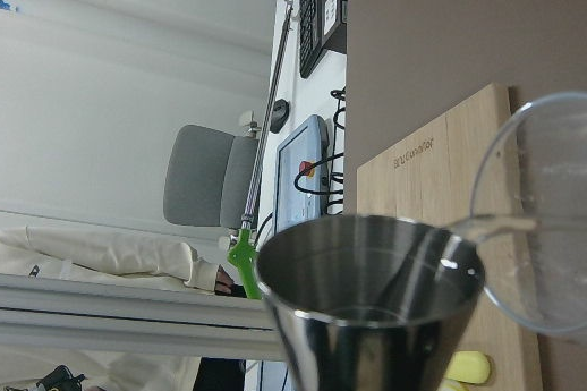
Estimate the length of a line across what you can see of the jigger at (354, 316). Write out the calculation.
Real size ≈ 6.6 cm
Edge pixels: (272, 316), (469, 316)
Size in the image = 469 − 272 = 197 px
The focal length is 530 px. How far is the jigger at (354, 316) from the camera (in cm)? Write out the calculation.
Depth = focal length × real size / size in the image = 530 × 6.6 / 197 = 17.8 cm
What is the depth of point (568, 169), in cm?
15.8
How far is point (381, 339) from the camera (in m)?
0.17
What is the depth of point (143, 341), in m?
0.52
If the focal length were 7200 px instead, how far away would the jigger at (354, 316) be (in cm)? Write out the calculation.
Depth = focal length × real size / size in the image = 7200 × 6.6 / 197 = 241.2 cm
